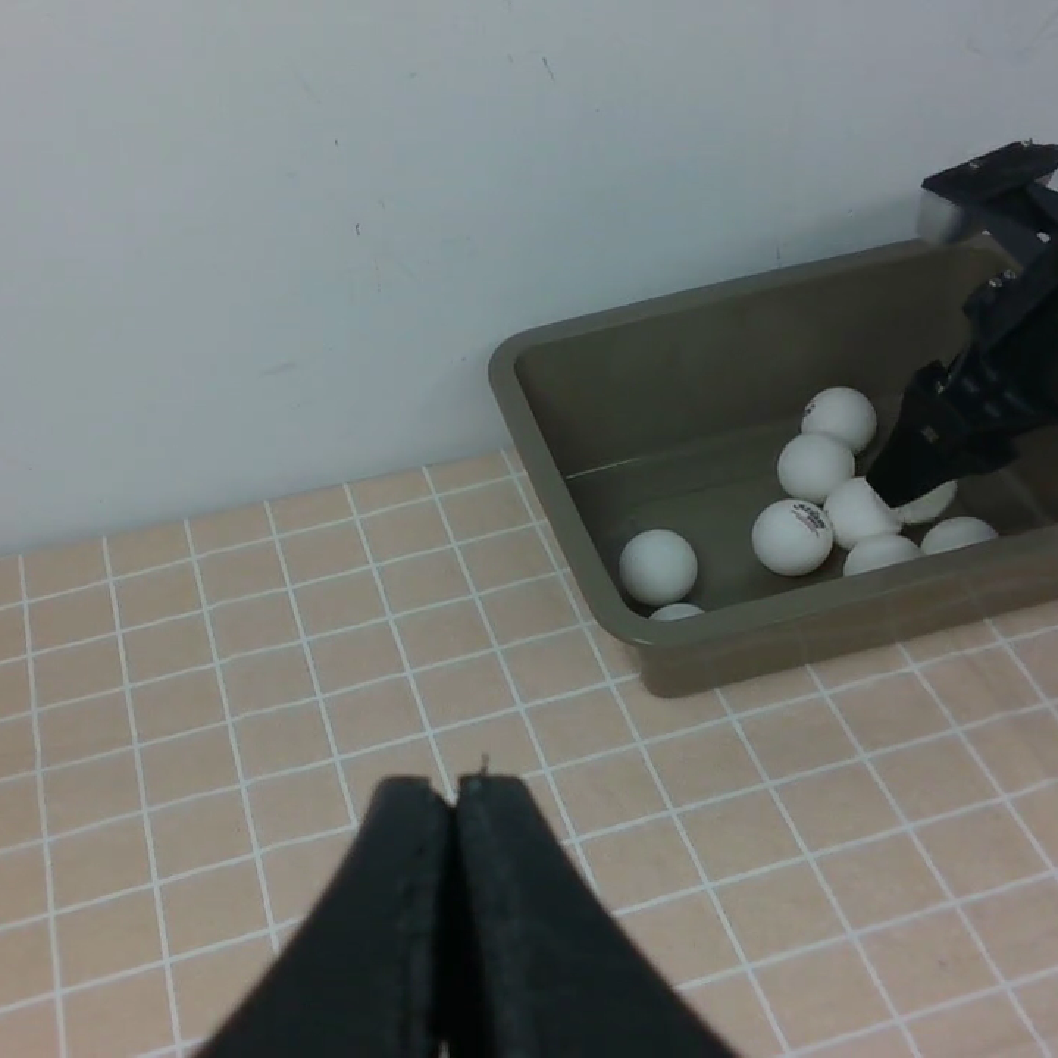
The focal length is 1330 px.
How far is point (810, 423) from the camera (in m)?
0.755
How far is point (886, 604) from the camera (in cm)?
63.3
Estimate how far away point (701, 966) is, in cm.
57.6
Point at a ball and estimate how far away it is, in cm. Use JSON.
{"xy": [792, 538], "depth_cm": 68.9}
